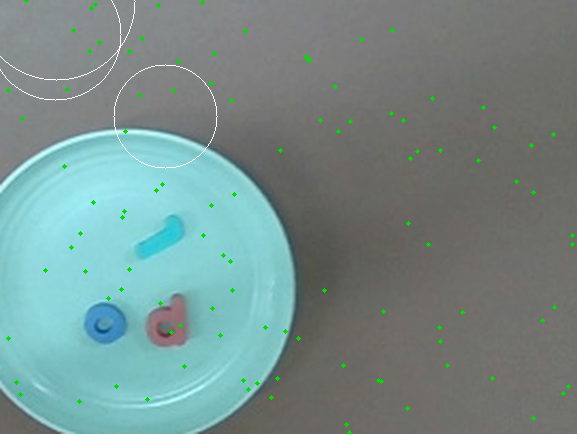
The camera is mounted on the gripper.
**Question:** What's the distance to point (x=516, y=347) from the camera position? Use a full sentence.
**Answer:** The estimated depth of point (x=516, y=347) from the camera is 56.1 cm.

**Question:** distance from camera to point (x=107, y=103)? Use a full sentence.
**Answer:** The camera sees point (x=107, y=103) at a depth of 48.7 cm.

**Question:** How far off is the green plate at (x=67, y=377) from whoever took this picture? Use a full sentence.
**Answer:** The green plate at (x=67, y=377) appears at a camera distance of 50.1 cm.

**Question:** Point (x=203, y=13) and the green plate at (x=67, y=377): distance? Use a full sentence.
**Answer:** The distance from point (x=203, y=13) to the green plate at (x=67, y=377) is 23.4 cm.

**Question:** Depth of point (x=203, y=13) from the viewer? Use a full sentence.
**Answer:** Looking through the camera, point (x=203, y=13) is about 48.9 cm away.

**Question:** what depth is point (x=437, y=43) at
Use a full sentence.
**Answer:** The distance between the lens and point (x=437, y=43) is 51.6 cm.

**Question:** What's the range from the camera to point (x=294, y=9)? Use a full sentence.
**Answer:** The depth of point (x=294, y=9) is 49.8 cm.

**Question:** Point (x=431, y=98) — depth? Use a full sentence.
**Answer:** From the lens, point (x=431, y=98) is about 52.1 cm away.

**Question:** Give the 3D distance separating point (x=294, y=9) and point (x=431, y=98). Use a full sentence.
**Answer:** The 3D distance between point (x=294, y=9) and point (x=431, y=98) comes to 9.9 cm.

